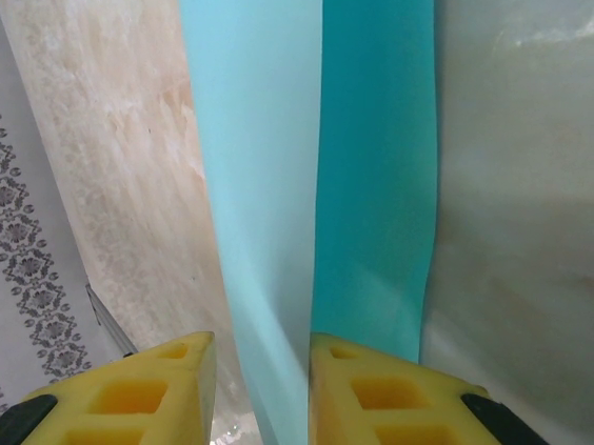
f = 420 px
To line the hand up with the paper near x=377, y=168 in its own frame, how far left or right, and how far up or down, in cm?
2.7 cm to the right / 3.7 cm up.
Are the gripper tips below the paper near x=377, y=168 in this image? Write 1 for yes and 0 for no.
1.
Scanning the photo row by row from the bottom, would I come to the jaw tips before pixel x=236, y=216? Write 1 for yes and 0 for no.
1.
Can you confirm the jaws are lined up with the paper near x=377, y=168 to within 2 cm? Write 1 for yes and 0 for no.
0
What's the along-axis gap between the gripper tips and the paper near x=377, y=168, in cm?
About 1.9 cm.
